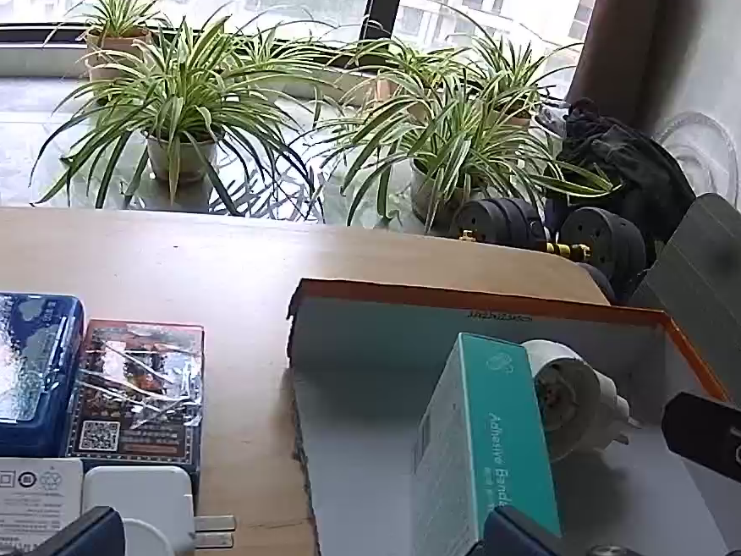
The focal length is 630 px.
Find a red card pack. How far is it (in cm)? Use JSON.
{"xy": [140, 399], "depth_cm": 26.2}
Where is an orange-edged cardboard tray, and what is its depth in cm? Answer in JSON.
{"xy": [479, 310], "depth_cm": 31.0}
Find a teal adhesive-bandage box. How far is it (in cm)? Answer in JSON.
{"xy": [483, 479], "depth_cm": 19.1}
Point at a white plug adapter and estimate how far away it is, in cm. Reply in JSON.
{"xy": [572, 399], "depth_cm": 27.0}
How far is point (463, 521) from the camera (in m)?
0.189
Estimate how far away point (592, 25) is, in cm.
133.7
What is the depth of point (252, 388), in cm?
30.5
